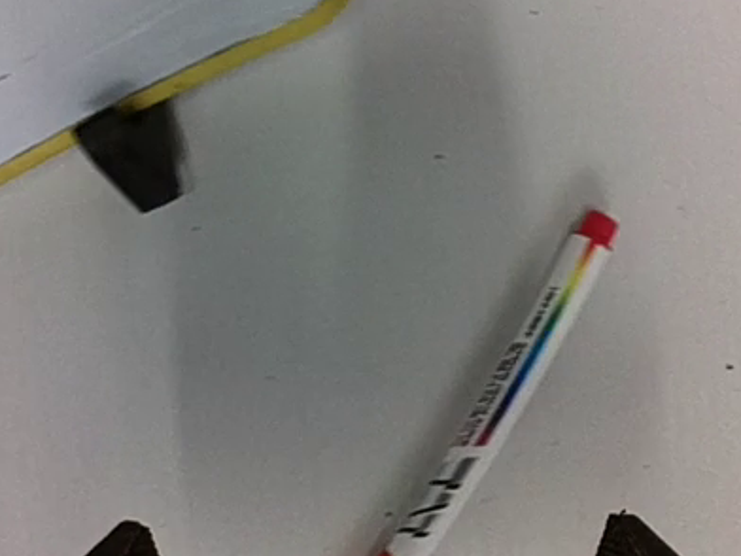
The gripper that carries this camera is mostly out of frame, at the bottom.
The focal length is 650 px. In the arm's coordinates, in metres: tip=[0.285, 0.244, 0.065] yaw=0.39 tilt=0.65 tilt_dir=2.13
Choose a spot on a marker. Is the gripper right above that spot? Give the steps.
Marker: at (488, 424)
Where the gripper would land: (422, 471)
Offset right in the image ≈ 0.018 m
Offset up in the image ≈ 0.012 m
Image right, in the arm's axes = (cos(yaw), sin(yaw)) = (cos(0.39), sin(0.39)) = (0.925, 0.380)
Image up, in the arm's axes = (-sin(yaw), cos(yaw)) = (-0.380, 0.925)
Move = offset right × image right + offset up × image up = 0.018 × (0.925, 0.380) + 0.012 × (-0.380, 0.925) = (0.012, 0.018) m
New position = tip + move = (0.285, 0.244) + (0.012, 0.018) = (0.297, 0.262) m
Distance to move = √(0.012² + 0.018²) = 0.022 m
Lined up (within 0.02 m)? 0.022 ≥ 0.02, so no
